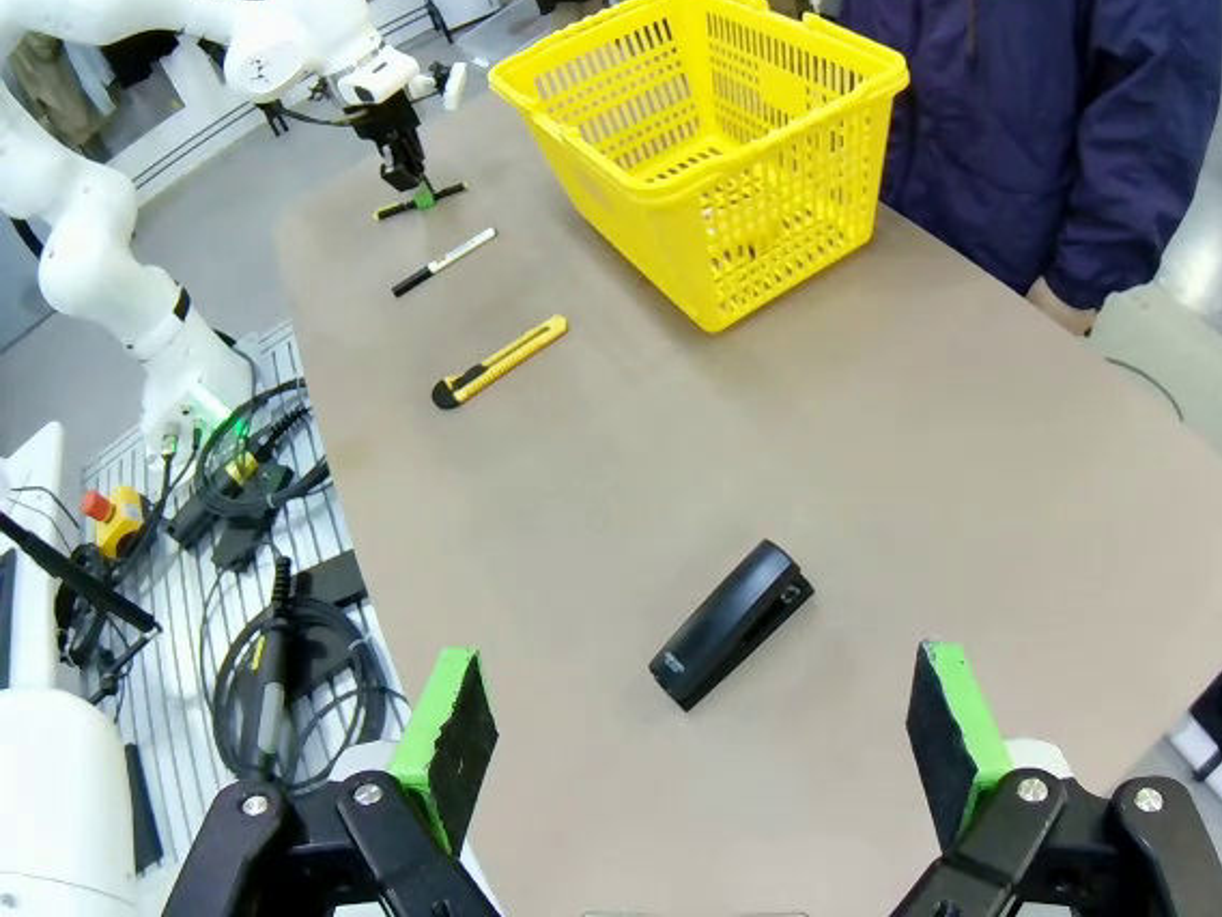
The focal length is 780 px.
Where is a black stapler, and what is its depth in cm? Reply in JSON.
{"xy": [766, 588], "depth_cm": 47.3}
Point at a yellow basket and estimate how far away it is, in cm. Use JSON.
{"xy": [711, 125], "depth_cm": 85.8}
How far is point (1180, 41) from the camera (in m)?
0.515
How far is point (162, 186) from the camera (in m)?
3.495
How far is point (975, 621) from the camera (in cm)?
47.7
